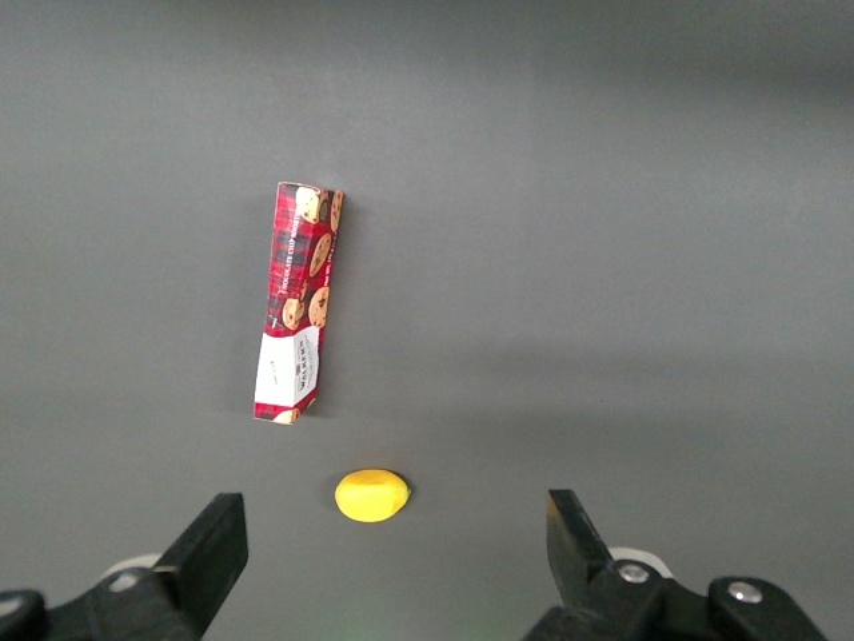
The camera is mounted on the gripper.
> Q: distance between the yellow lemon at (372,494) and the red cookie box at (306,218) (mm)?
303mm
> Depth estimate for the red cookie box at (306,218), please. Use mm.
462mm
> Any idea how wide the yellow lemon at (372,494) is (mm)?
56mm
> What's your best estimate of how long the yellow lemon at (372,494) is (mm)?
82mm
